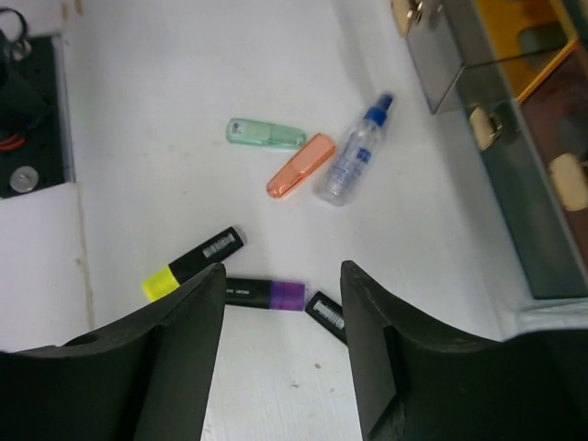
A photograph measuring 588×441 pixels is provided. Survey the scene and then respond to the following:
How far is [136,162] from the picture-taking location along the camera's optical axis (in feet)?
1.296

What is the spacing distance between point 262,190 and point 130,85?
0.207 m

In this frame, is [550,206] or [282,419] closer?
[550,206]

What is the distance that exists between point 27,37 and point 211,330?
513 millimetres

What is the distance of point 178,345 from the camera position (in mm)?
87

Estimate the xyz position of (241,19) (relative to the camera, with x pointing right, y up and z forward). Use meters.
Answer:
(-0.066, 0.245, 0.434)

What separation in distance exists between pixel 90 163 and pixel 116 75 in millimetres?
112

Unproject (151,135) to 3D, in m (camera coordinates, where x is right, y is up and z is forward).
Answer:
(-0.161, 0.097, 0.402)

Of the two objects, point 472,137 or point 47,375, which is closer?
point 47,375

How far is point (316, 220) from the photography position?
0.368 metres

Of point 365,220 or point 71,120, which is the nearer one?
point 365,220

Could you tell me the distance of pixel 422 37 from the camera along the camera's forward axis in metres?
0.295

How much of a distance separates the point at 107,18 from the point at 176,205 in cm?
26.8

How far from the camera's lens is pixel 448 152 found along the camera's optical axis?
1.240 ft

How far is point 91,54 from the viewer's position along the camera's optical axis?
434 millimetres

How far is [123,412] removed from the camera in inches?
2.43

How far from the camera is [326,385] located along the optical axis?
0.330 meters
